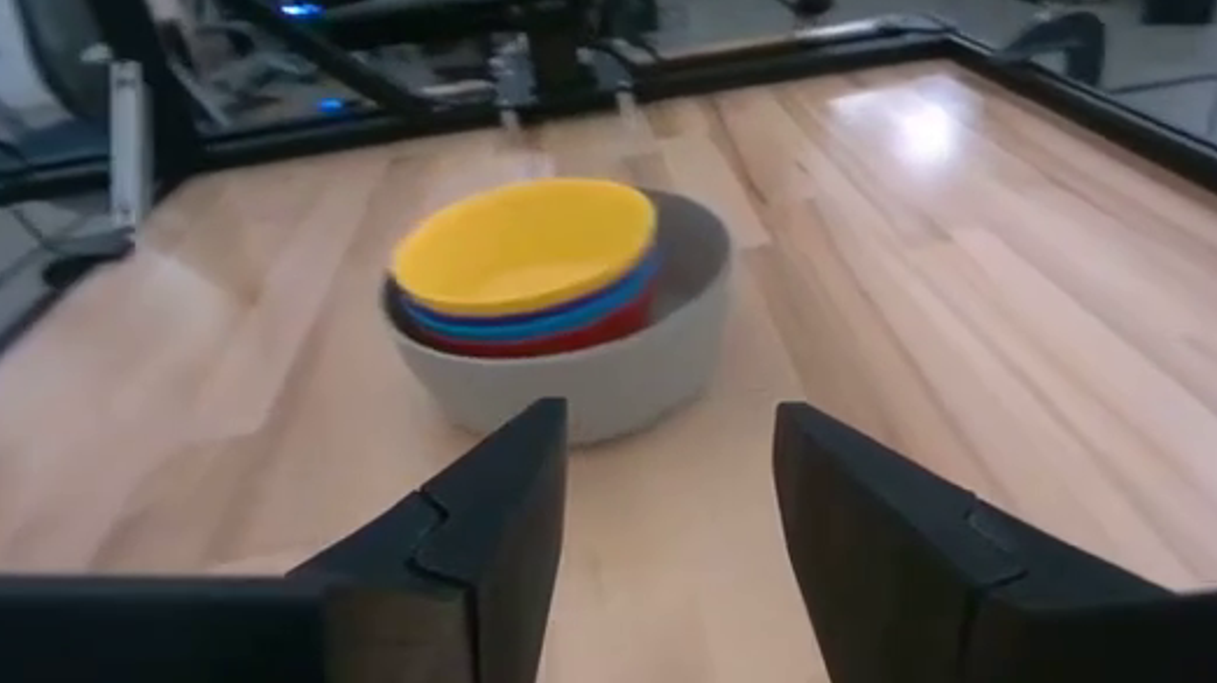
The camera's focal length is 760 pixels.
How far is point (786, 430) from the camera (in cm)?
10.0
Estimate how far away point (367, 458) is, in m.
0.337
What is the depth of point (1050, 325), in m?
0.358
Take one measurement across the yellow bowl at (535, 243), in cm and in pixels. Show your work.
True span ≈ 11.4 cm
Edges: (391, 269), (653, 226)
Span in pixels = √((653 − 391)² + (269 − 226)²) = 266 px
